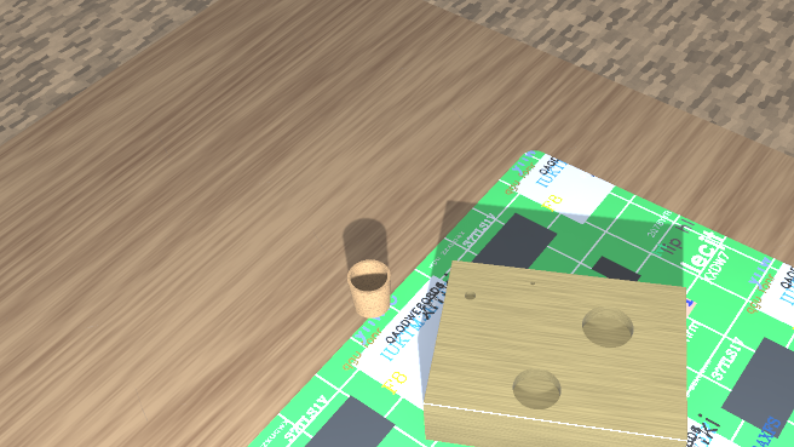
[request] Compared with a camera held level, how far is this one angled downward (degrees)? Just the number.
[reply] 48
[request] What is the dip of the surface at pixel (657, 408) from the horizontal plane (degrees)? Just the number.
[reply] 0
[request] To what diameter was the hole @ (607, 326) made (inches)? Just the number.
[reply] 2
